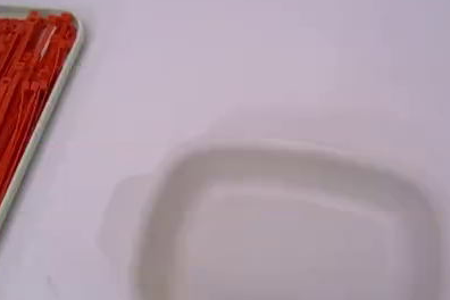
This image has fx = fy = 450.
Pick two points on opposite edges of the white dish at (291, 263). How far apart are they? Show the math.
True size ~ 18.3 cm
Opposite edges: (140, 232), (443, 296)
Size in pixels = sqrt((443 - 140)**2 + (296 - 232)**2) = 310 px
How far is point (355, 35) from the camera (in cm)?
37.3
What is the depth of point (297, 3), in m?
0.396
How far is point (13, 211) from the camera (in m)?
0.350
